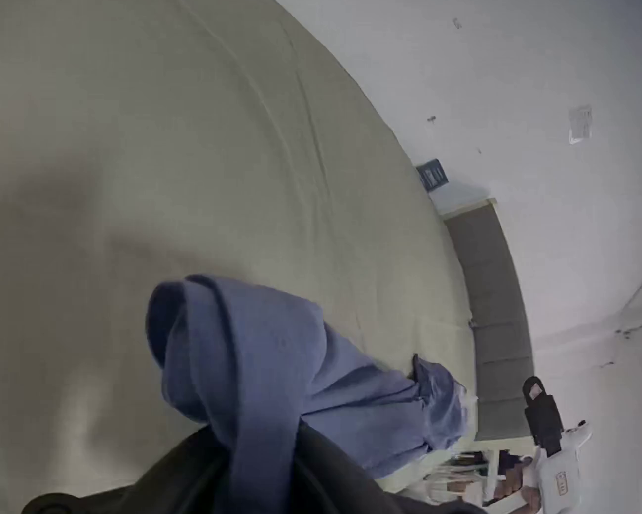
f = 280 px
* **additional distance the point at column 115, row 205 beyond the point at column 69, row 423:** 0.05 metres.
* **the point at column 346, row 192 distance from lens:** 0.39 metres.
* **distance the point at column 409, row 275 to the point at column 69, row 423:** 0.56 metres.
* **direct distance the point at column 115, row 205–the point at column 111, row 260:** 0.03 metres.
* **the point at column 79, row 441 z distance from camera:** 0.07 metres.
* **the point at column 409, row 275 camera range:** 0.55 metres.
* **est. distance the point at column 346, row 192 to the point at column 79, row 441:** 0.39 metres.
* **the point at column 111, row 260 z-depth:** 0.12 metres.
